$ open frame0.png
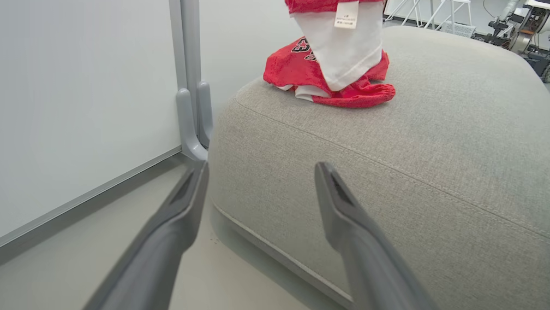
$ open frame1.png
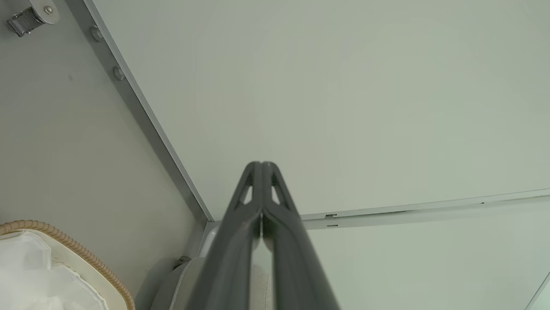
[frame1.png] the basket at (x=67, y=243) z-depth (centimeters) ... 34.9
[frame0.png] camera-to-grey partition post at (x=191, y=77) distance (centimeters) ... 69.7
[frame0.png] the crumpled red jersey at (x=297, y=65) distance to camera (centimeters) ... 42.1
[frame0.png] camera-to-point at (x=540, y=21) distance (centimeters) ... 177.6
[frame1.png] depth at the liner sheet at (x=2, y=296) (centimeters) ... 30.8
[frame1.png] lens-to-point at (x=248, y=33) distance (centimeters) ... 60.0
